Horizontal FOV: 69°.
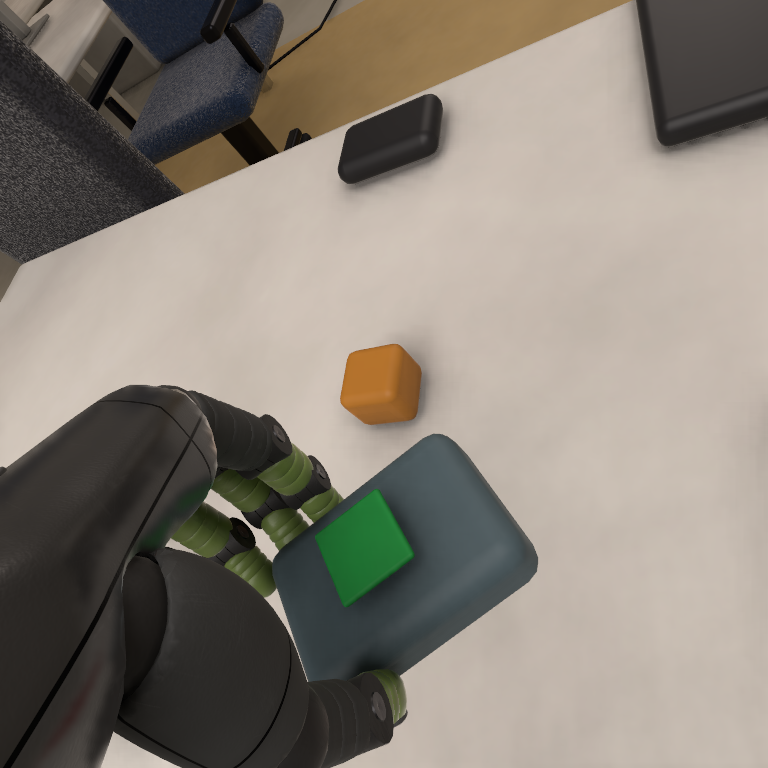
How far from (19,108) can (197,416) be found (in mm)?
966

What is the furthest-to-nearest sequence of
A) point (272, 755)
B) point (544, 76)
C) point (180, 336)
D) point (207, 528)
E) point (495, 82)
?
point (180, 336), point (495, 82), point (544, 76), point (207, 528), point (272, 755)

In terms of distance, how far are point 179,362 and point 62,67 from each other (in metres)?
1.654

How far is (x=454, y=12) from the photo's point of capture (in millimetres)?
2168

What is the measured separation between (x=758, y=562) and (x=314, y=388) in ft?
1.132

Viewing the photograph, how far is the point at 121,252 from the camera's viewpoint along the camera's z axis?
0.848 meters

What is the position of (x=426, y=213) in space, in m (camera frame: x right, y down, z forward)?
(0.041, -0.165, 0.535)

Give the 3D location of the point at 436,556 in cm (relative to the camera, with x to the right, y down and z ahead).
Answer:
(1.6, 5.1, 16.4)

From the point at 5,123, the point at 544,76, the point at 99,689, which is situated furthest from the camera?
the point at 5,123

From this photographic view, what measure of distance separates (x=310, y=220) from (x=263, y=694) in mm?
588

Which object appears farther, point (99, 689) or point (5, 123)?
point (5, 123)

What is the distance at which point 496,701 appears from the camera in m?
0.311

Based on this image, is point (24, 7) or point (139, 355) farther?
point (24, 7)

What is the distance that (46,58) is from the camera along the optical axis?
1.917 m

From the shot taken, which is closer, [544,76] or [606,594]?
[606,594]

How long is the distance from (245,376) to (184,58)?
175.3cm

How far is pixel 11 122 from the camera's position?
2.829 ft

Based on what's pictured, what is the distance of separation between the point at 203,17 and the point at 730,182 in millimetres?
1861

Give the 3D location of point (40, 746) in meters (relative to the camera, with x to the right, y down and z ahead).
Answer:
(-0.039, 0.041, 0.063)

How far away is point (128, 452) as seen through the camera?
0.339ft

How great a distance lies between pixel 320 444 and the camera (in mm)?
465

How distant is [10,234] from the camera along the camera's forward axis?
111.3 centimetres

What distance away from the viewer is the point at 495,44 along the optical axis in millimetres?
1928
